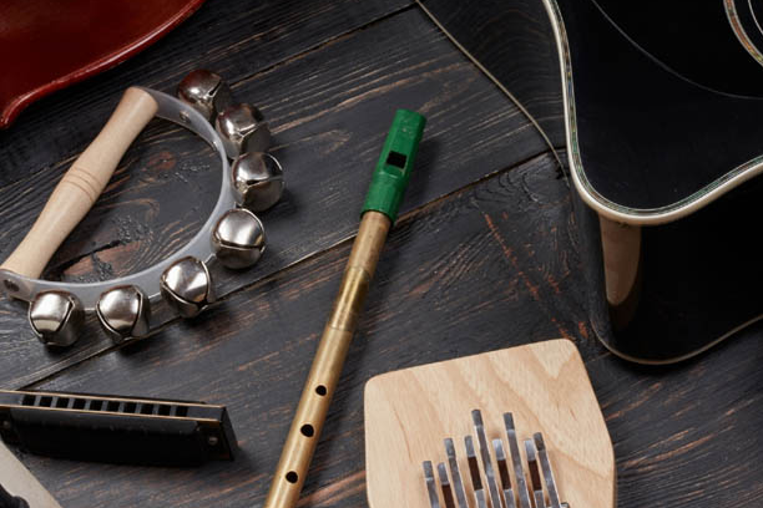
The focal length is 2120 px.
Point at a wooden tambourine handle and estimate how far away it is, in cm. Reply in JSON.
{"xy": [79, 188], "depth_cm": 95.1}
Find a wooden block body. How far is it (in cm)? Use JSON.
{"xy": [446, 413], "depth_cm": 87.2}
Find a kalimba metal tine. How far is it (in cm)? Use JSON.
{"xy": [490, 477], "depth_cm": 85.3}
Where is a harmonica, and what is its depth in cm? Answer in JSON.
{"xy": [112, 428], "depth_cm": 88.9}
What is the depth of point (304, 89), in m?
1.00
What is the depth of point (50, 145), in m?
1.00
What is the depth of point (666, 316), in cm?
87.6
